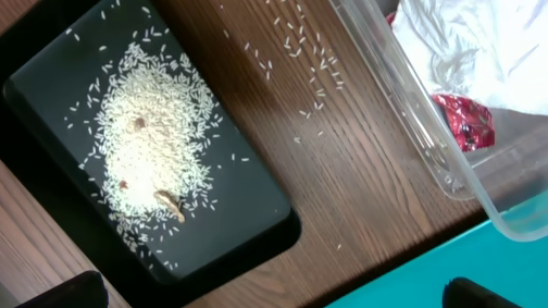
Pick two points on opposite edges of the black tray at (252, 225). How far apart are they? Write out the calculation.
True span ≈ 28.2 cm
Edges: (22, 18), (243, 273)
Apparent span = √((243 - 22)² + (273 - 18)²) = 337 px
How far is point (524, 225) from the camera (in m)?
0.228
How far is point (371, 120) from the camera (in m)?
0.310
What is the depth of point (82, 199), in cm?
34.2
